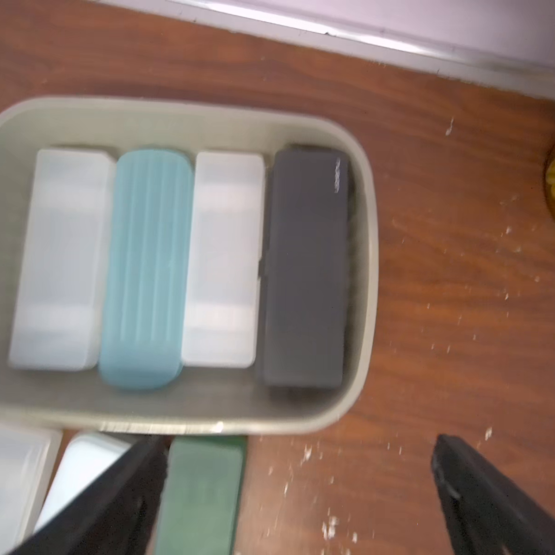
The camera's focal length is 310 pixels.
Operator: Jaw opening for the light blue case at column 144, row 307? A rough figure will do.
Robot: 8 centimetres
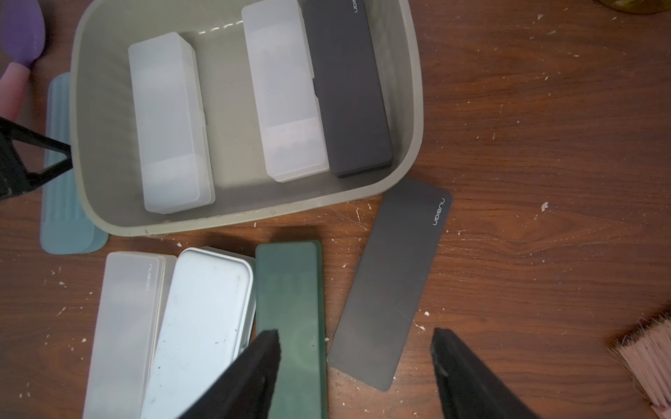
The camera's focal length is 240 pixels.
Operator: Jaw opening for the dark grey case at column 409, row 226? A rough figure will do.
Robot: 7 centimetres
